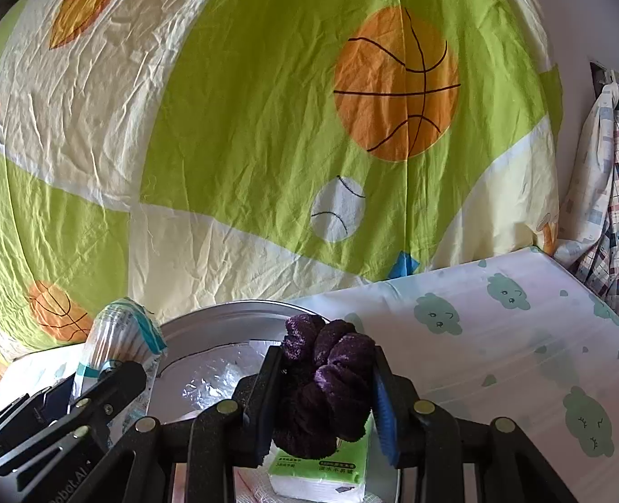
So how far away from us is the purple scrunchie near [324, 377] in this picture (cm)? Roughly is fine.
9 centimeters
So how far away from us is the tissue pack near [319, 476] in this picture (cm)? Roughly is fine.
10 centimeters
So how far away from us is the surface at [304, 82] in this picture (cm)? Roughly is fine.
23 centimeters
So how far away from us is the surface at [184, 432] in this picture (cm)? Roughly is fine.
6 centimeters
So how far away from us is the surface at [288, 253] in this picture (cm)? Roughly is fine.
31 centimeters
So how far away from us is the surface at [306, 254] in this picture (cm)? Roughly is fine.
31 centimeters
